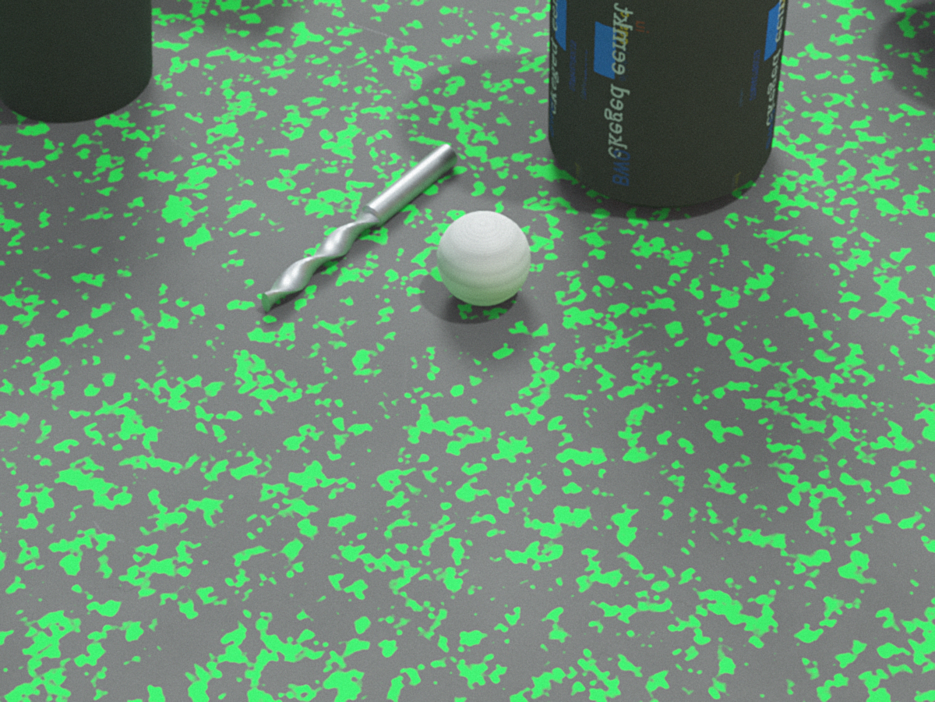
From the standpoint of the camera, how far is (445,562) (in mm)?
496

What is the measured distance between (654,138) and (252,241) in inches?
4.62

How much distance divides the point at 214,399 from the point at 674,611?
0.136 meters

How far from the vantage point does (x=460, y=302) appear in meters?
0.562

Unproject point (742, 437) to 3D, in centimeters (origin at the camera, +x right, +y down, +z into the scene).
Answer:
(7.1, 2.2, 52.4)

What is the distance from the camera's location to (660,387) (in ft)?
1.762

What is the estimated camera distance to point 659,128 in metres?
0.560

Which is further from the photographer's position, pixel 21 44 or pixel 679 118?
pixel 21 44

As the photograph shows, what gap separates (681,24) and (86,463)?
7.54 inches

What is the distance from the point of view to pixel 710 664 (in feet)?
1.552

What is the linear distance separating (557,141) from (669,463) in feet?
0.385

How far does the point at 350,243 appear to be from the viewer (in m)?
0.576

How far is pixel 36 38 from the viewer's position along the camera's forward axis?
0.595 metres

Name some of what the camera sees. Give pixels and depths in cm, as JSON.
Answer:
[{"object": "ball", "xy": [483, 258], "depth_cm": 54.2}]

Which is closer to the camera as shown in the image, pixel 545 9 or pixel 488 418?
pixel 488 418

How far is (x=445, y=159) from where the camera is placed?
1.957ft

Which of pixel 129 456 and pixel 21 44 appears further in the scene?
pixel 21 44

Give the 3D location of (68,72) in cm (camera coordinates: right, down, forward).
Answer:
(-11.8, -8.2, 60.6)
